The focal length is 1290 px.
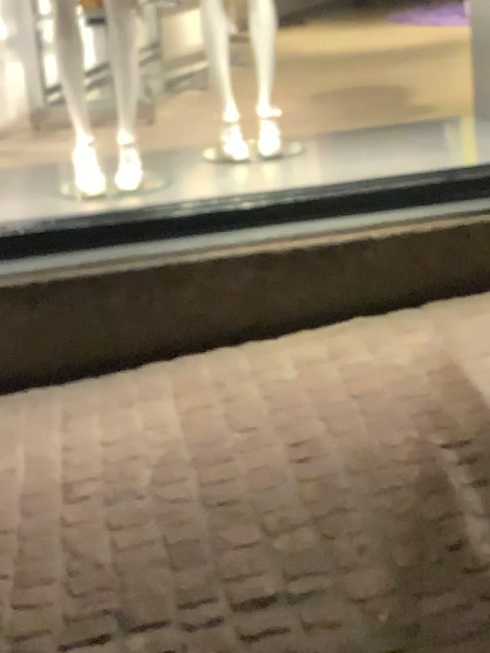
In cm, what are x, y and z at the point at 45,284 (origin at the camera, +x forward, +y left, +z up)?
(380, 58, 13)

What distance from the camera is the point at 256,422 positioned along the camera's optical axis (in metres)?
3.37

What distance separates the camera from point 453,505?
2.81m

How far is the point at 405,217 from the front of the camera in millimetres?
3943

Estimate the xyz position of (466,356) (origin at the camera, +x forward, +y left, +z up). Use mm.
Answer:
(3544, -604, -80)

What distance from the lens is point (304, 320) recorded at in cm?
395

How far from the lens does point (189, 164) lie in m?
4.31

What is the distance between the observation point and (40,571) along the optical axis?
2.83 meters

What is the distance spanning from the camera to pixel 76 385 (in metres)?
3.80

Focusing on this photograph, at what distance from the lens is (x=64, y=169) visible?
13.5ft

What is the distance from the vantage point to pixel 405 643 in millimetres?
2379
